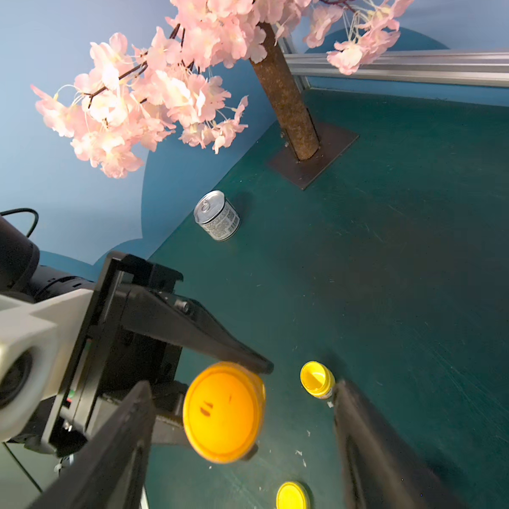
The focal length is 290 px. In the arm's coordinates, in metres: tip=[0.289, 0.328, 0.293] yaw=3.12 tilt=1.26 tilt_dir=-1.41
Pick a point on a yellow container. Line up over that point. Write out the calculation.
Yellow container: pixel (317, 378)
Where the gripper would land: (384, 481)
Offset right in the image ≈ -0.042 m
Offset up in the image ≈ 0.089 m
Image right, in the arm's axes = (cos(yaw), sin(yaw)) = (cos(3.12), sin(3.12)) = (-1.000, 0.022)
Image up, in the arm's axes = (-sin(yaw), cos(yaw)) = (-0.022, -1.000)
Move = offset right · image right + offset up · image up = -0.042 · (-1.000, 0.022) + 0.089 · (-0.022, -1.000) = (0.040, -0.090) m
Target = tip + move = (0.289, 0.328) + (0.040, -0.090) = (0.329, 0.238) m
Length of the move = √(0.040² + (-0.090)²) = 0.098 m
Lined up to begin with (within 0.02 m)? 0.098 ≥ 0.02, so no
